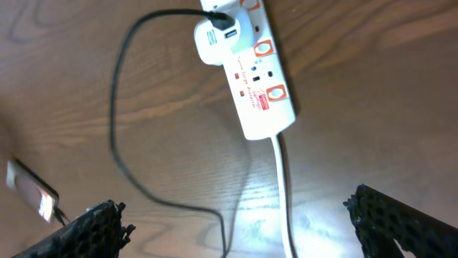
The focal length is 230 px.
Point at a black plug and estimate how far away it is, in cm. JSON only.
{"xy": [223, 21], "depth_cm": 23.7}
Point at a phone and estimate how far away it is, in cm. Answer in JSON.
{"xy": [39, 194], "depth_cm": 50.4}
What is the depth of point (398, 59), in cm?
24.7
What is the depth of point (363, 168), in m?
0.271
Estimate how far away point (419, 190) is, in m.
0.253
